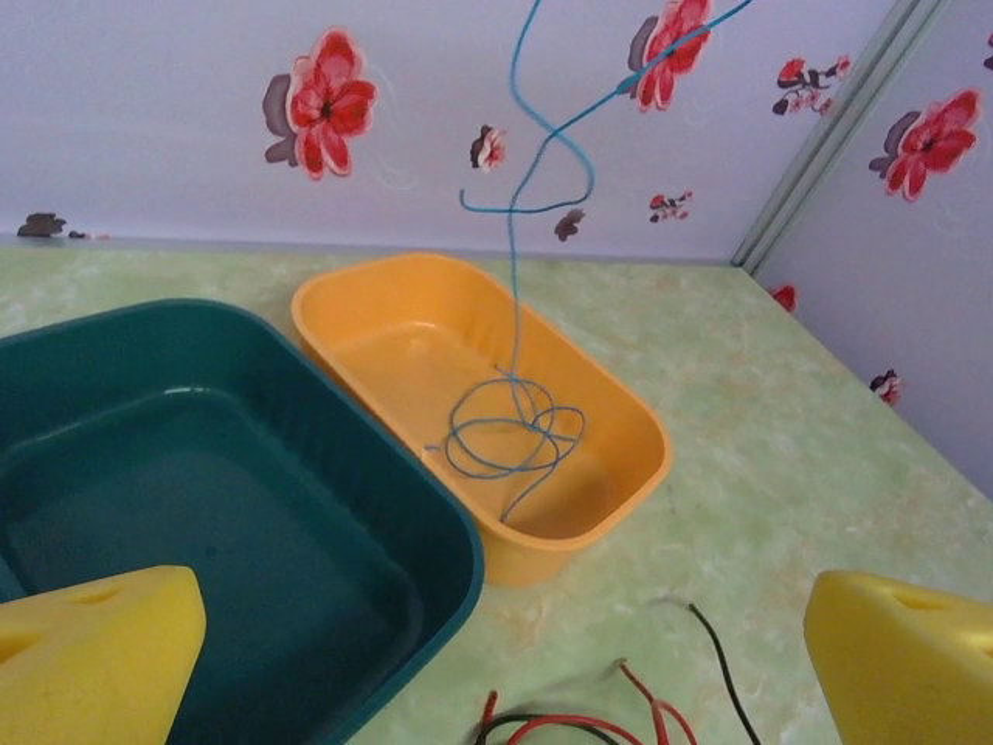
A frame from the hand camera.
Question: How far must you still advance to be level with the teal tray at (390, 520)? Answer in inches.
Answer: 7.0 in.

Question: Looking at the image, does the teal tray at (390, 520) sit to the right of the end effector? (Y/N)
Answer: N.

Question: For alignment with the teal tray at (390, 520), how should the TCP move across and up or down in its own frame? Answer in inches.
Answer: Left 2.4 in, down 6.2 in.

